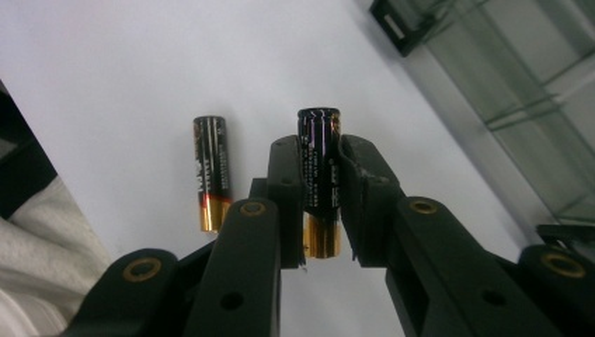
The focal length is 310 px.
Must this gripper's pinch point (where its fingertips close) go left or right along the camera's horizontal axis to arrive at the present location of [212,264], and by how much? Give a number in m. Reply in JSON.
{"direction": "left", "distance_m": 0.025}

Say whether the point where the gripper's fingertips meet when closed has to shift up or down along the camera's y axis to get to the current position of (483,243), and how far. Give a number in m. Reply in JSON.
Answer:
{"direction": "down", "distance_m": 0.026}

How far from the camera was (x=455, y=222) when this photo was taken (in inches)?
2.68

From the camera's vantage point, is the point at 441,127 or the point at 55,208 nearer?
the point at 441,127

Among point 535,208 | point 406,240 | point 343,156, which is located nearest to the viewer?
point 406,240

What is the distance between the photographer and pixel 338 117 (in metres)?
0.100

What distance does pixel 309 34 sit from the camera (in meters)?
0.141

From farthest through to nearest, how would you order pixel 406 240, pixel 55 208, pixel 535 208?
pixel 55 208
pixel 535 208
pixel 406 240

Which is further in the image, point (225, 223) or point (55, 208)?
point (55, 208)

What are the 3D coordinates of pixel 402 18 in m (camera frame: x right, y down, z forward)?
(0.041, -0.059, 0.120)

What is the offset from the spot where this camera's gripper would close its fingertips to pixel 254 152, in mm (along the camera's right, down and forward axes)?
(-28, -14, 28)

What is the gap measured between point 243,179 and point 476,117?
0.108 metres

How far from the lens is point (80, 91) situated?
14.8 cm

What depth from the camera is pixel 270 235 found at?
0.212 feet

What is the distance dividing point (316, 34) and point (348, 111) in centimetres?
3.9

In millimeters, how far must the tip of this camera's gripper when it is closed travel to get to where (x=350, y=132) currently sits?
37

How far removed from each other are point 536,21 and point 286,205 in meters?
0.144

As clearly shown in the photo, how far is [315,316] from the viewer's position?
0.135 m

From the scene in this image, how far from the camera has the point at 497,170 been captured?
0.436ft

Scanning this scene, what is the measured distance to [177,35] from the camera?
14.5 cm

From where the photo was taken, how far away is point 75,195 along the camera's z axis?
14.6 centimetres

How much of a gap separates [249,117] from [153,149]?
0.048 m

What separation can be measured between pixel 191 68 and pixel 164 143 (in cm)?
3.8

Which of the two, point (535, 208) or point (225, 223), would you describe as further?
point (535, 208)

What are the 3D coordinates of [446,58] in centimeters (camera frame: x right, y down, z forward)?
(6.3, -4.6, 12.7)

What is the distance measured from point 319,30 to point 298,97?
0.033 metres

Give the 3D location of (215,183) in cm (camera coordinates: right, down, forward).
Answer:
(-3.4, 0.6, 12.9)
